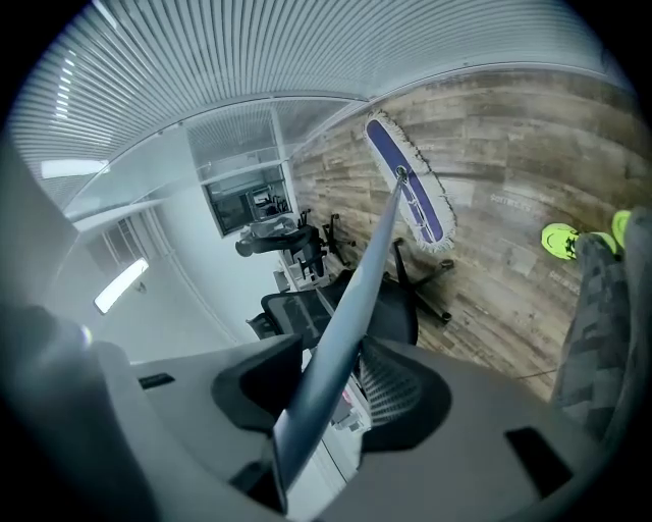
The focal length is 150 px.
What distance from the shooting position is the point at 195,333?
280.7 centimetres

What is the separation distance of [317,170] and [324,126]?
2.193 ft

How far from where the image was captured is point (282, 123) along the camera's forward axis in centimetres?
98.9

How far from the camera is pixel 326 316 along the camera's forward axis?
1.037 meters

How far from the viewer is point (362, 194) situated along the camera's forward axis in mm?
1322

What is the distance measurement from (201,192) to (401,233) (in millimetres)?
3634

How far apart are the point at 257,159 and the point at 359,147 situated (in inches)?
80.13

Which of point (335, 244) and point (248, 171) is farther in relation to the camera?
point (248, 171)

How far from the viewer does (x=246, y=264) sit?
3.465 meters

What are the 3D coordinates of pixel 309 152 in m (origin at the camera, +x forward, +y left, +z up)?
(1.941, 0.287, 1.603)

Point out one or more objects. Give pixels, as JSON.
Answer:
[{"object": "pole", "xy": [341, 336]}]

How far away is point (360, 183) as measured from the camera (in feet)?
4.189

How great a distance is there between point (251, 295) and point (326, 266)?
2.310m

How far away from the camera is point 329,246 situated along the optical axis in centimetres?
206.9

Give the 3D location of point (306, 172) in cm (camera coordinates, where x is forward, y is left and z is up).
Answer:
(231.8, 37.8, 149.2)

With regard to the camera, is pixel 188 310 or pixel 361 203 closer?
pixel 361 203

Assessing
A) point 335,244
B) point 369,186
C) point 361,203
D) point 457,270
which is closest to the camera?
point 457,270

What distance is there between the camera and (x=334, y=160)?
147.9cm
